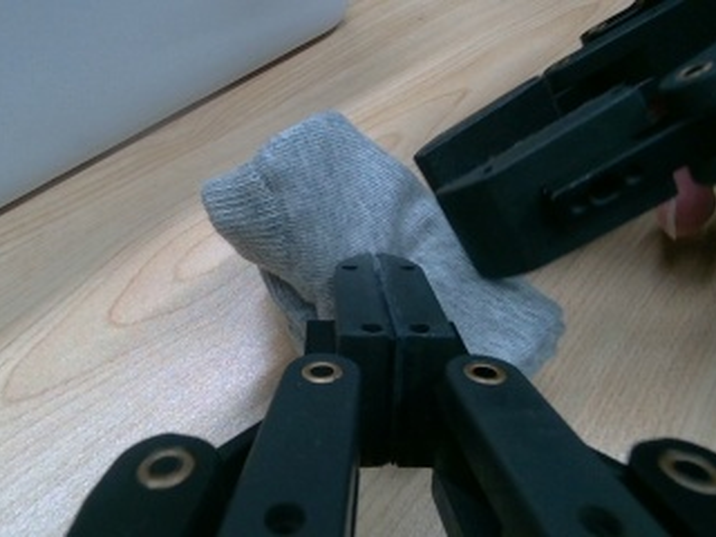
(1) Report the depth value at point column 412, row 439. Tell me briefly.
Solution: Approximately 2.6 inches.
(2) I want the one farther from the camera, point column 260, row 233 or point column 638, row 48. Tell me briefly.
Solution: Looks like point column 638, row 48.
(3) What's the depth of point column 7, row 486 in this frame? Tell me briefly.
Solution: 3.9 inches, roughly.
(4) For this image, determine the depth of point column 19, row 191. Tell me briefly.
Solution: About 5.8 inches from the camera.
